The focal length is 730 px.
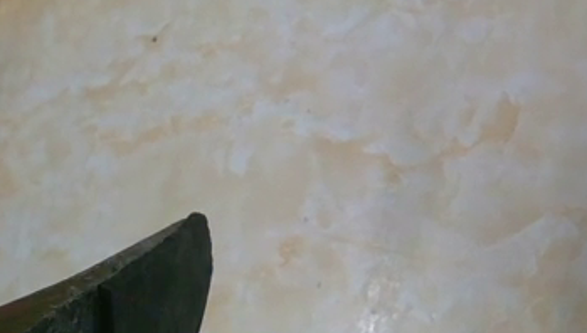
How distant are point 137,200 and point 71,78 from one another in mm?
100

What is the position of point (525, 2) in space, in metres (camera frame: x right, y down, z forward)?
(0.097, -0.069, 0.292)

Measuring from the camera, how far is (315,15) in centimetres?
35.8

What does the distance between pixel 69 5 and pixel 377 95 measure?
23.4 centimetres

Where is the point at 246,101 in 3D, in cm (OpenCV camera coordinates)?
(-2.1, -3.2, 37.1)

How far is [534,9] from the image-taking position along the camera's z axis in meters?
0.289

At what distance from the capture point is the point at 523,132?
0.280m

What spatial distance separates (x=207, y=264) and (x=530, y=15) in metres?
0.194

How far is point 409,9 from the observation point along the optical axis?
0.326 m

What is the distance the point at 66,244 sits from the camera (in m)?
0.423

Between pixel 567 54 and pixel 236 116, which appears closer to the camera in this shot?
pixel 567 54

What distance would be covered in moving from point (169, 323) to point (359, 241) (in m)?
0.188

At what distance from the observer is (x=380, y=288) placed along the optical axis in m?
0.304

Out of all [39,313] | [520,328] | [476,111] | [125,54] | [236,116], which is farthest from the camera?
[125,54]

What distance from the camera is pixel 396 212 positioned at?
30.8cm

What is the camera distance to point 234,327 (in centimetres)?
34.5

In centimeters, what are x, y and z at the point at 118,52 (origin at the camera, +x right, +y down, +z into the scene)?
(-9.5, -6.5, 43.6)

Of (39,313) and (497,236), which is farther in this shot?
(497,236)

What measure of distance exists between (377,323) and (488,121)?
0.095 meters

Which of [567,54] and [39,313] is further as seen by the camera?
[567,54]

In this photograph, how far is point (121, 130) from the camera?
1.375 feet

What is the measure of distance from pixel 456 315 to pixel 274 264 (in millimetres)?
93

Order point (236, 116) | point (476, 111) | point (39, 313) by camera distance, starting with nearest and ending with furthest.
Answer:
1. point (39, 313)
2. point (476, 111)
3. point (236, 116)
